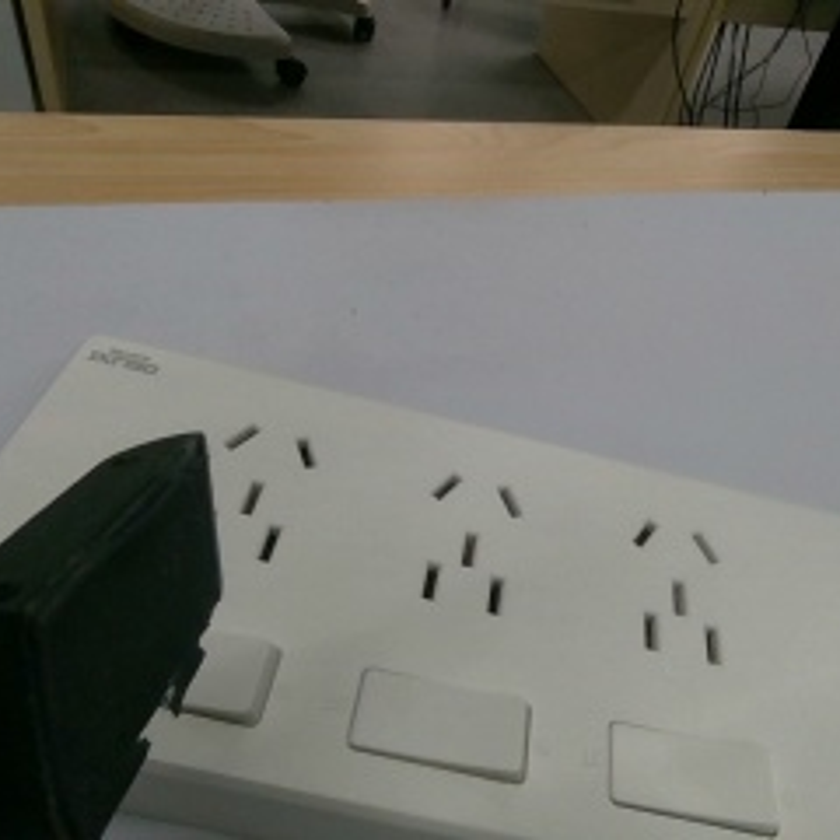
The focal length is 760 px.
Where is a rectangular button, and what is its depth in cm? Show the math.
Pixel: (439, 726)
Edges: (358, 708), (526, 742)
Apparent size = sqrt((526 - 358)^2 + (742 - 708)^2) = 171 px
True size ≈ 2.9 cm
Distance = focal length * true size / apparent size = 760 * 2.9 / 171 = 12.9 cm
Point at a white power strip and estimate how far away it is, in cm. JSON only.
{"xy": [551, 642], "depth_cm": 14.2}
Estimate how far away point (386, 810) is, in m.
0.118
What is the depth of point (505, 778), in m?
0.124
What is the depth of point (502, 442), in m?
0.173
